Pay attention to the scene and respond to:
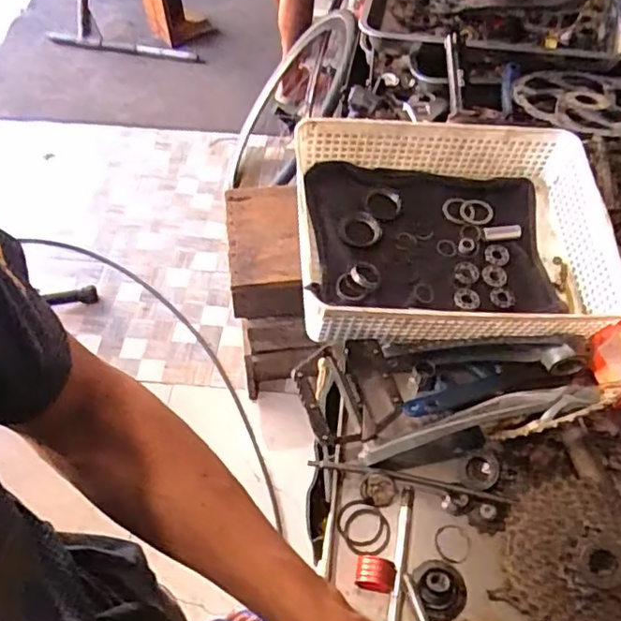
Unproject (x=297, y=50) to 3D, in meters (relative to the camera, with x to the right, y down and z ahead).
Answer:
(-0.037, -0.847, 2.036)

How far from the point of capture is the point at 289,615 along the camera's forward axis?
400mm

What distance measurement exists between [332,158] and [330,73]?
4.426 feet

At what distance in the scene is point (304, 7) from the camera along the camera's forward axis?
213.8 cm

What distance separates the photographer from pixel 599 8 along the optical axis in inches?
38.07

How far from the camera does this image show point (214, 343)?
1721 mm

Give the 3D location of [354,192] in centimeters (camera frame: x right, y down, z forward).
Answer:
(5.5, -14.0, 73.6)

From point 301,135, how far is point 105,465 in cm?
43.2

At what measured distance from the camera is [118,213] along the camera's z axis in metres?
2.044

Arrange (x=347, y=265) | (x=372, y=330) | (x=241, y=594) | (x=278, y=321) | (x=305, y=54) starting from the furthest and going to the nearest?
(x=305, y=54) → (x=278, y=321) → (x=347, y=265) → (x=372, y=330) → (x=241, y=594)

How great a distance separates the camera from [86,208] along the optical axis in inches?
79.59

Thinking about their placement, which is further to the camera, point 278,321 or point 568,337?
point 278,321

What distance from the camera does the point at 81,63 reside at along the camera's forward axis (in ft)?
8.246

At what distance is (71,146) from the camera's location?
2.139 metres

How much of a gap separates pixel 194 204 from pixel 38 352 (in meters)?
1.735

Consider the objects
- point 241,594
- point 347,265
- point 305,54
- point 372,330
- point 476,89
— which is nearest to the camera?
point 241,594

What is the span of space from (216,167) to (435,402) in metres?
1.716

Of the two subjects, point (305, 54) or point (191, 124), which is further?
point (191, 124)

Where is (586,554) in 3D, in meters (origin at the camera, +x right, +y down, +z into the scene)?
(0.224, 0.197, 0.481)

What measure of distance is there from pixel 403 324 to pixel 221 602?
92.7 cm

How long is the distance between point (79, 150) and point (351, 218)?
1694 millimetres

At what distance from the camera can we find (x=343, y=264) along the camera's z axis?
68.4 centimetres

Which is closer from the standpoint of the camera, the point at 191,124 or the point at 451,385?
the point at 451,385
